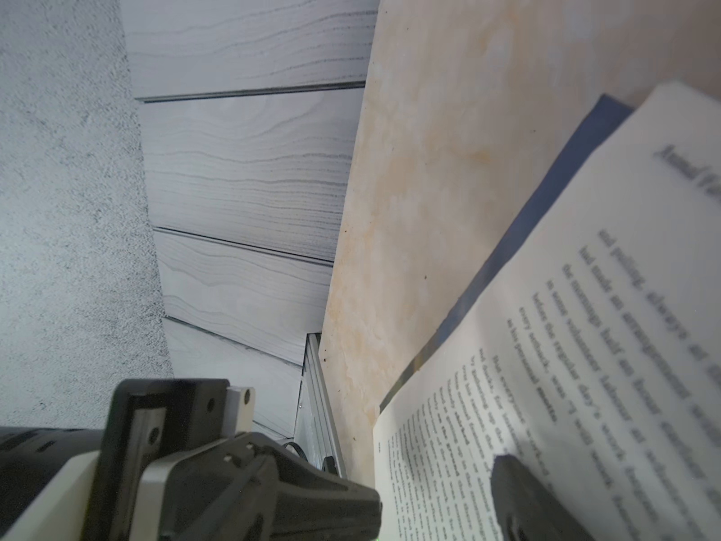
Input: please estimate depth for the spot at pixel (x=63, y=189)
Output: ~39.3 centimeters
Input: What is the distance between the camera and the spot at pixel (x=510, y=519)?
Output: ~7.5 centimeters
Input: Tell me the distance between the camera and the spot at pixel (x=266, y=180).
Output: ~39.9 centimeters
